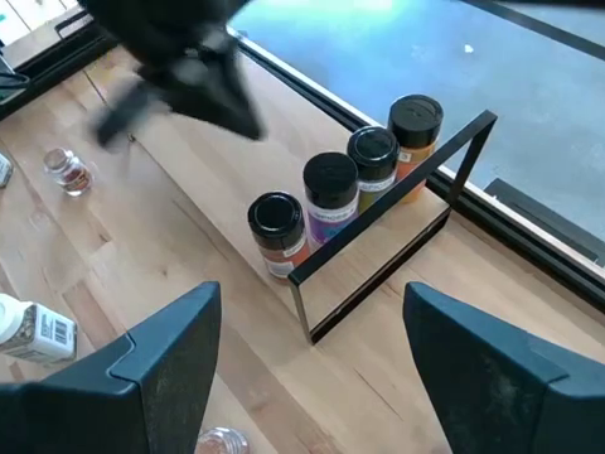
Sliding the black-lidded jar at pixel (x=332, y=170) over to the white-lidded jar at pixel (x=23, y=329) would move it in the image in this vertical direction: down.
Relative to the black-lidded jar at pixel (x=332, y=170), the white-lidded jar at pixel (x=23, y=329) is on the left in the image.
